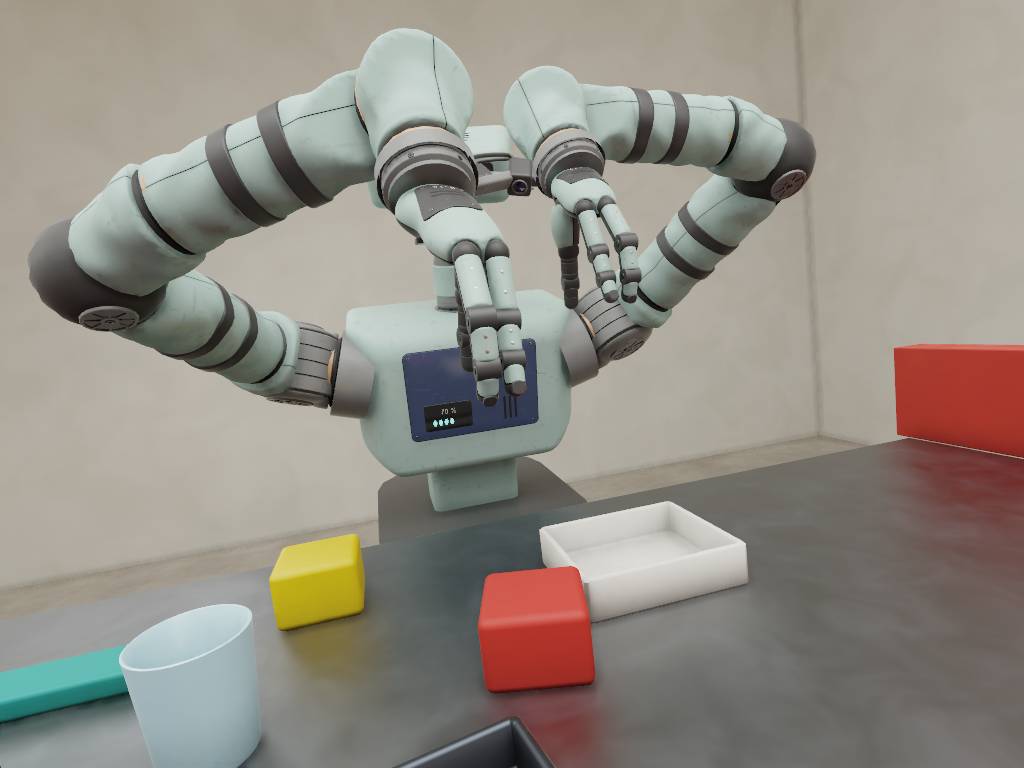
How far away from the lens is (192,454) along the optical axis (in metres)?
3.094

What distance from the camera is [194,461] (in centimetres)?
309.9

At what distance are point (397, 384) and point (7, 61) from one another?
11.504 feet

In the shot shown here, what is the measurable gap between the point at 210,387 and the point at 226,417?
0.621ft

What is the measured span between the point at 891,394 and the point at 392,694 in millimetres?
4013

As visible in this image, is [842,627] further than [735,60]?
No

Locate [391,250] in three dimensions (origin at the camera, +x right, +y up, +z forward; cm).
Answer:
(-72.0, 79.7, 326.6)

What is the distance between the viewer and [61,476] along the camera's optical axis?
294.7cm

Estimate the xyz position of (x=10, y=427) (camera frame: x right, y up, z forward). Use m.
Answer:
(-2.636, -0.229, 2.874)

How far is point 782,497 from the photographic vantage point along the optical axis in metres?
0.617

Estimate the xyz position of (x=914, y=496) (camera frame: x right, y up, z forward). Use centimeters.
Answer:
(42.4, -11.9, 57.7)

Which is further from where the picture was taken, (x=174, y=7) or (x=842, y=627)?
(x=174, y=7)

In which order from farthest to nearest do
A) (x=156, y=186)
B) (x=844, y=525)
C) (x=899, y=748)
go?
(x=844, y=525) > (x=156, y=186) > (x=899, y=748)

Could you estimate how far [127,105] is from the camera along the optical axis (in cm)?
288.5

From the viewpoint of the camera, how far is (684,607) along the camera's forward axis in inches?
16.43

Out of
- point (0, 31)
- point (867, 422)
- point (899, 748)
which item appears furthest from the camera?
point (867, 422)

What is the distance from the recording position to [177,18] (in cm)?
290.8

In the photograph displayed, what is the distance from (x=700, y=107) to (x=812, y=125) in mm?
4058

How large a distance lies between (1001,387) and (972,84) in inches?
124.74

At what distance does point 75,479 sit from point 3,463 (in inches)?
13.28

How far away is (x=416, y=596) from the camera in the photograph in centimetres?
48.5

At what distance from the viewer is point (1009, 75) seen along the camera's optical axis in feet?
8.662

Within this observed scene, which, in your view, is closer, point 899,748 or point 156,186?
point 899,748
